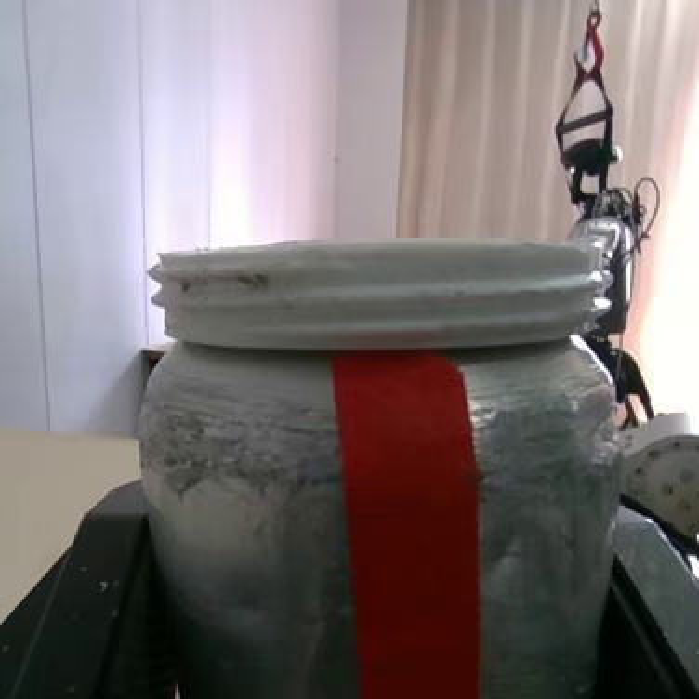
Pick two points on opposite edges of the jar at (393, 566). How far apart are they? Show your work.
True size ≈ 4.1 cm
Opposite edges: (160, 566), (608, 566)
Apparent size = 608 − 160 = 448 px
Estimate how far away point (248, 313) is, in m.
0.061
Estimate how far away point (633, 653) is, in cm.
6.4
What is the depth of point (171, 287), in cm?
6.7
